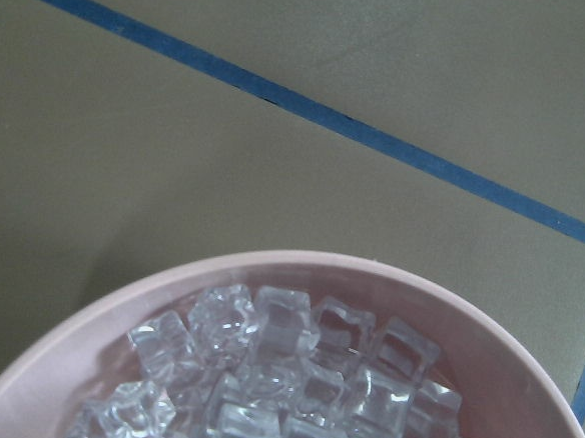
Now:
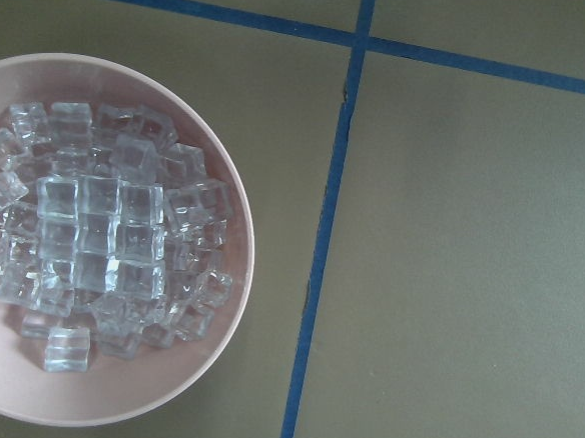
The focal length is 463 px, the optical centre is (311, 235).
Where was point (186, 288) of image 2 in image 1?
out of view
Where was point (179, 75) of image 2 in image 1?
[400, 249]
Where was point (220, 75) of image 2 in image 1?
[453, 261]
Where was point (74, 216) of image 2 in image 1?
out of view
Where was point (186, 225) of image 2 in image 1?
out of view
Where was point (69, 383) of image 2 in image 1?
out of view
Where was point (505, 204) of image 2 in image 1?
out of view
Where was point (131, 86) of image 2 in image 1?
[435, 314]
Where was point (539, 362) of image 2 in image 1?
out of view
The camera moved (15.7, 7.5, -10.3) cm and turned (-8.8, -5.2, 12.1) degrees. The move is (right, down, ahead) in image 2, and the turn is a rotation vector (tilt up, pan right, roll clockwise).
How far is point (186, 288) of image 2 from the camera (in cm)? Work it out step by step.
Match in image 1: out of view, so can't triangulate
Depth by eye ≈ 30.0 cm
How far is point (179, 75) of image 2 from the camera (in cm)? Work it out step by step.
Match in image 1: (400, 249)
Lens distortion: small
Corrected for the turn = (400, 249) rotated by (8.8, 5.2, -12.1) degrees = (439, 153)
Disparity in x = 439 - 179 = 260 px
Pixels from centre = 439 - 311 = 128 px
Depth = (focal length × move right - pixels from centre × move ahead) / disparity = (463 × 15.7 - 128 × (-10.3)) / 260 = (7269.1 - (-1318.4)) / 260 = 8587.5 / 260 = 33.0 cm
